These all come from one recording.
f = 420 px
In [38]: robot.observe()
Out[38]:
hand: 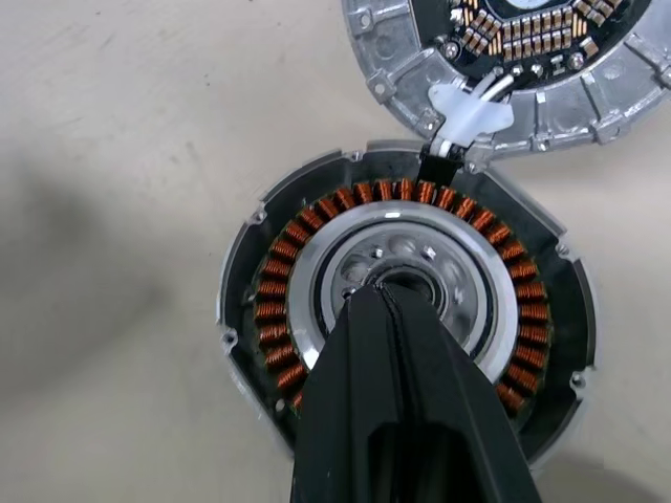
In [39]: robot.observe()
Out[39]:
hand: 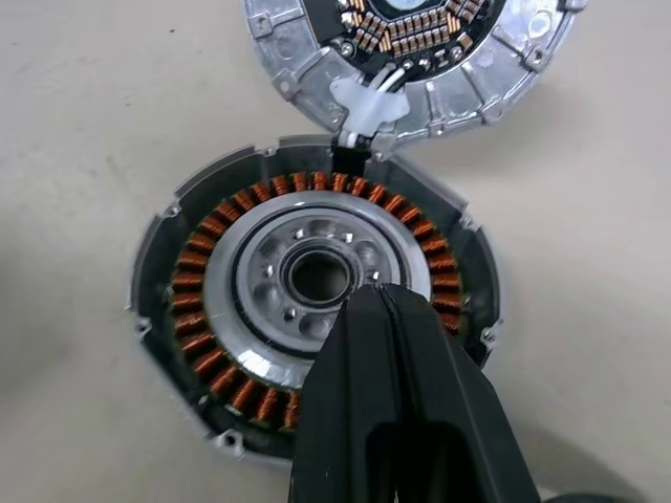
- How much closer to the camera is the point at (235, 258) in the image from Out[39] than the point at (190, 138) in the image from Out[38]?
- 47 millimeters
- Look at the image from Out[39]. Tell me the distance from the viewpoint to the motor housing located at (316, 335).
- 103 millimeters
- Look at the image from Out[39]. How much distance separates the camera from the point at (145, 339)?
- 94 millimeters
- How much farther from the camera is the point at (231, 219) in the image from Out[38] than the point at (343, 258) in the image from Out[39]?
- 30 millimeters
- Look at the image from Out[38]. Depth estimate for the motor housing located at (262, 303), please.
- 107 millimeters
